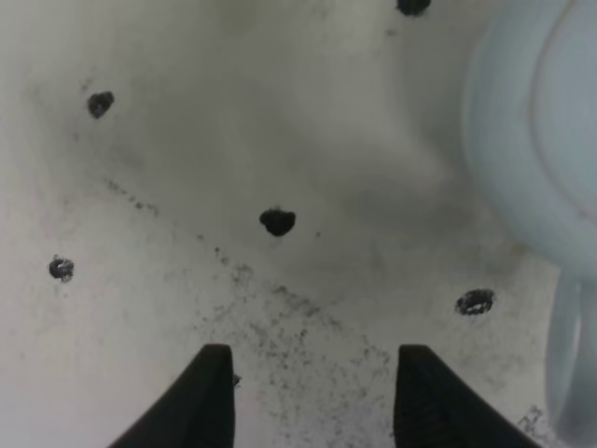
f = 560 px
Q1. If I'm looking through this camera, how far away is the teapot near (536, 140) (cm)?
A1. About 16.1cm from the camera.

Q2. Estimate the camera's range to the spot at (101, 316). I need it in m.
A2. It's roughly 0.218m from the lens.

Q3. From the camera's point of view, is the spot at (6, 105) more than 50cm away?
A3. no

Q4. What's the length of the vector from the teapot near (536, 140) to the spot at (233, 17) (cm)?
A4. Roughly 10.0cm in a straight line.

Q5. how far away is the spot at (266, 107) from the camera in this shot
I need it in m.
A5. The depth is 0.184m.

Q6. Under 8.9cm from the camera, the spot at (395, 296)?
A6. no

